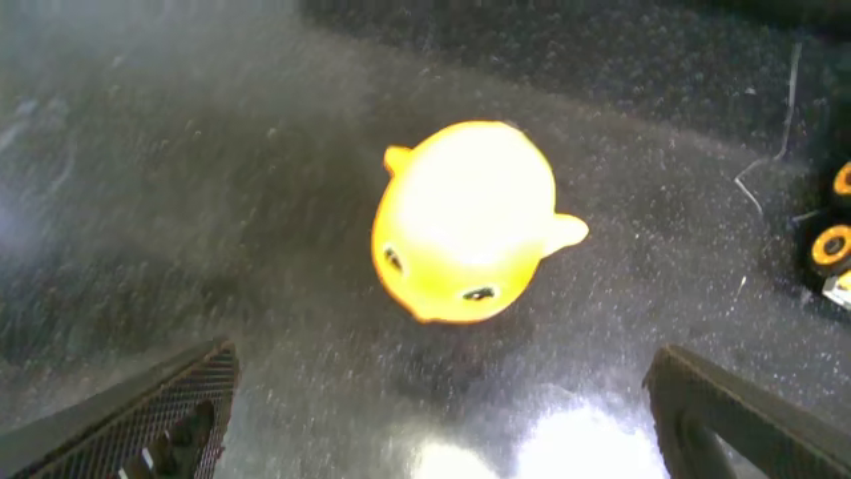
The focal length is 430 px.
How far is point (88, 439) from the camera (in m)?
0.063
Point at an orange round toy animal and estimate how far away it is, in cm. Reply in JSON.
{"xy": [468, 226], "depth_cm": 12.8}
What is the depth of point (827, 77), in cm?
25.8
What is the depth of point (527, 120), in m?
0.275
